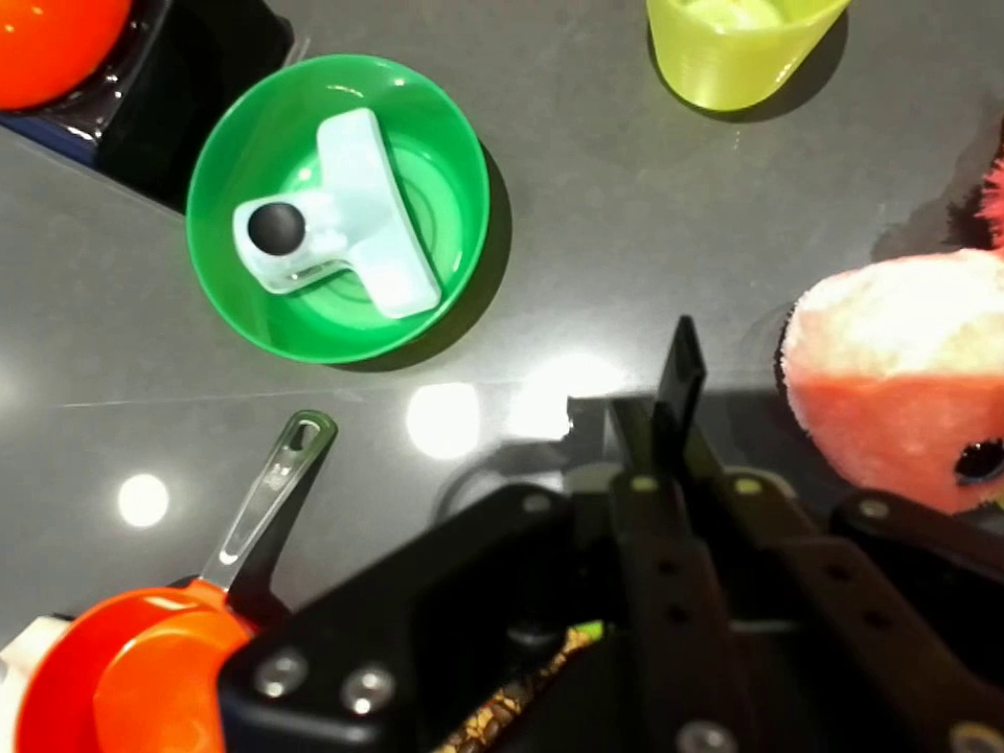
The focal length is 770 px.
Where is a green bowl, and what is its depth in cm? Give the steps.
Position in the image: (319, 325)
Endpoints: (338, 55), (338, 362)
Size in the image = 362 - 55 = 307 px
Real size: about 12.0 cm
Distance from the camera = focal length * real size / size in the image = 770 * 12.0 / 307 = 30.1 cm
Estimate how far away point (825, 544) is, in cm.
10.4
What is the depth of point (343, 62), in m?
0.298
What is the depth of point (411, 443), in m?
0.333
